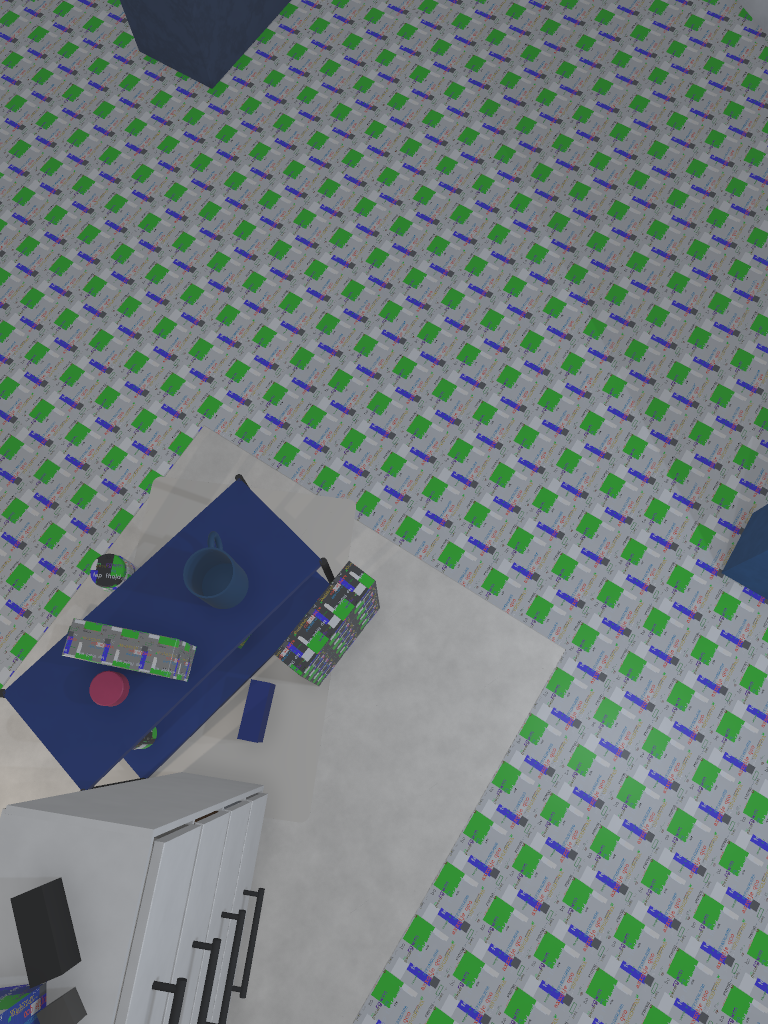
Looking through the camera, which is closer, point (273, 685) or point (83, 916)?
point (83, 916)

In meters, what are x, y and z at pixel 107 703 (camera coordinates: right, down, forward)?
(-0.424, 0.294, 1.114)

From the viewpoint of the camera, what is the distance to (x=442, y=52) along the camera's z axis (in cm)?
289.9

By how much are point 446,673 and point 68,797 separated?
74.3 centimetres

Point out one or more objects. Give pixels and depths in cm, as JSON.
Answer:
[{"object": "cylinder", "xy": [109, 688], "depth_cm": 112.1}]

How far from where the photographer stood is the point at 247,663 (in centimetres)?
141.9

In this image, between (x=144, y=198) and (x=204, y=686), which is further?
(x=144, y=198)

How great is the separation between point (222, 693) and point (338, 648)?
265 millimetres

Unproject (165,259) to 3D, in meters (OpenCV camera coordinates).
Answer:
(-0.796, -0.920, 2.646)

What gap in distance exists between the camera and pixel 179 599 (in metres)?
1.187

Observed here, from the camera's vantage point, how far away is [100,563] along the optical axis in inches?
53.68

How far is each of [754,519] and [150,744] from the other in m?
1.875

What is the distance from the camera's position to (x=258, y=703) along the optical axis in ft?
4.445

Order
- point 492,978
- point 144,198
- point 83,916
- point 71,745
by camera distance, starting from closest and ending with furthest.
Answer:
point 83,916
point 71,745
point 492,978
point 144,198

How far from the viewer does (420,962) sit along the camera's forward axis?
77.91 inches

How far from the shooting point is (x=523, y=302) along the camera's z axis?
2.564 metres

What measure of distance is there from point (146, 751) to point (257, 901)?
34.5 centimetres

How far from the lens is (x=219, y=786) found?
48.62 inches
